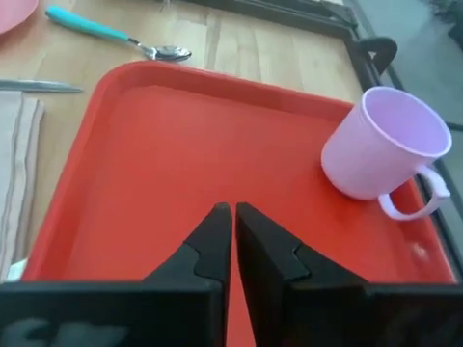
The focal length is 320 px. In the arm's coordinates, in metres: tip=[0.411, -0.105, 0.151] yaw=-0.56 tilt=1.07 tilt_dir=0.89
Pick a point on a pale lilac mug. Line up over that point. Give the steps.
Pale lilac mug: at (399, 149)
Spot straight below the gripper: (167, 332)
Offset right in the image ≈ 0.173 m
Offset up in the image ≈ 0.129 m
Image right, in the arm's axes = (cos(yaw), sin(yaw)) = (cos(-0.56), sin(-0.56)) = (0.847, -0.531)
Image up, in the arm's axes = (-sin(yaw), cos(yaw)) = (0.531, 0.847)
Move = offset right × image right + offset up × image up = 0.173 × (0.847, -0.531) + 0.129 × (0.531, 0.847) = (0.215, 0.017) m
Goal = tip + move = (0.411, -0.105) + (0.215, 0.017) = (0.626, -0.088) m
Distance to move = √(0.215² + 0.017²) = 0.216 m
Already lined up (within 0.02 m)? 0.216 ≥ 0.02, so no
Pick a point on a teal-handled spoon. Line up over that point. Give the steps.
Teal-handled spoon: at (168, 53)
Spot straight below the gripper: (167, 332)
Offset right in the image ≈ -0.028 m
Offset up in the image ≈ 0.310 m
Image right, in the arm's axes = (cos(yaw), sin(yaw)) = (cos(-0.56), sin(-0.56)) = (0.847, -0.531)
Image up, in the arm's axes = (-sin(yaw), cos(yaw)) = (0.531, 0.847)
Move = offset right × image right + offset up × image up = -0.028 × (0.847, -0.531) + 0.310 × (0.531, 0.847) = (0.141, 0.277) m
Goal = tip + move = (0.411, -0.105) + (0.141, 0.277) = (0.552, 0.172) m
Distance to move = √(0.141² + 0.277²) = 0.311 m
Already lined up (within 0.02 m)? 0.311 ≥ 0.02, so no
